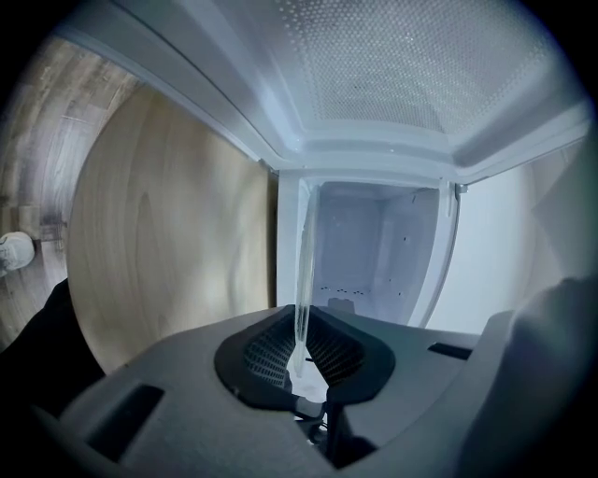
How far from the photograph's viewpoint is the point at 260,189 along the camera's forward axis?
16.8 cm

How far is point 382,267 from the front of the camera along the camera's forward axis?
0.353 meters

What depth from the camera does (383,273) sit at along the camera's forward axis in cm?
34.2

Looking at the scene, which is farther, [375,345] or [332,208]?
[332,208]

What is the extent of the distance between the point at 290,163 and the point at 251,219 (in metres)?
0.078

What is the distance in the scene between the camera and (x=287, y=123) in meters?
0.089

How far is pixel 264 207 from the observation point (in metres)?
0.185

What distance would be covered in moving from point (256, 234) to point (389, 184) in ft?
0.579

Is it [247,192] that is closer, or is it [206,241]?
[206,241]

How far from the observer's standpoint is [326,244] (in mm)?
432

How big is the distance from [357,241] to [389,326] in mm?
361

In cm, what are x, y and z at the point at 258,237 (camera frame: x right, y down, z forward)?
(-5.4, 0.0, 18.1)

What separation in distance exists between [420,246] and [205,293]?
0.272m

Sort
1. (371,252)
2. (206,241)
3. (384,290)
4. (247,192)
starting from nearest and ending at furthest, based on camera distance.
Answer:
1. (206,241)
2. (247,192)
3. (384,290)
4. (371,252)

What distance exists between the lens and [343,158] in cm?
11.9

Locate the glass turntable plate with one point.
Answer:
(303, 271)

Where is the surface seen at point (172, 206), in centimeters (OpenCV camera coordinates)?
(-8.4, -2.1, 7.4)

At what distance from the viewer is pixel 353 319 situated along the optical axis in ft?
0.252
